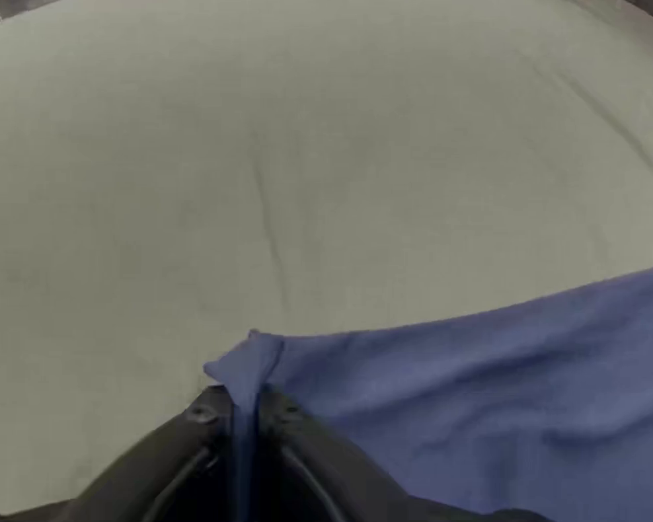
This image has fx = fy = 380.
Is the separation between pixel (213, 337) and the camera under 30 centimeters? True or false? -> true
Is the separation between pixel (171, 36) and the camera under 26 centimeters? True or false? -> false
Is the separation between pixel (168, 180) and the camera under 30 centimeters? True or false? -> true
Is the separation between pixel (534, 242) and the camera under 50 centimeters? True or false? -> true
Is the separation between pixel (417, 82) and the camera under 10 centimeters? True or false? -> false
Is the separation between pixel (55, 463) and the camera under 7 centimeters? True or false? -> false
